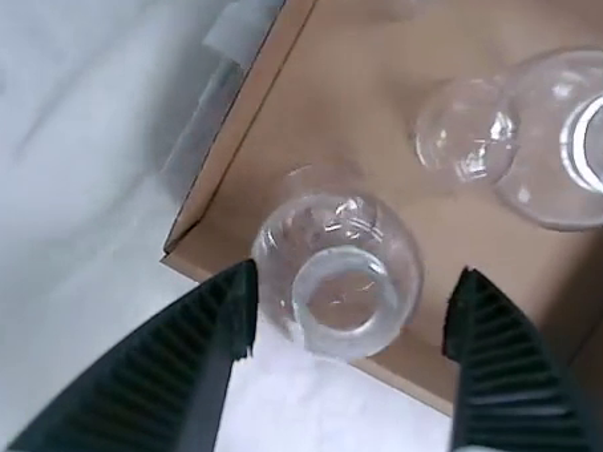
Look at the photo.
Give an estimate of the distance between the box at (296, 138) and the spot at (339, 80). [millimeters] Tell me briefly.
Looks like 25 mm.
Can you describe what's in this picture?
Two dark ridged gripper fingers are positioned around a clear, rounded glass-like container at the corner of a cardboard box, with more clear containers nearby and a white surface beside the box.
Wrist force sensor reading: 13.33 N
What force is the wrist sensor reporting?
13.33 N
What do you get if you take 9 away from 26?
17
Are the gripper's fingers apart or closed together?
The gripper is open, with its fingers apart.
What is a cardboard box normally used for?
It is normally used for storing or carrying things.
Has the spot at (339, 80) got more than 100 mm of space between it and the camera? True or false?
True
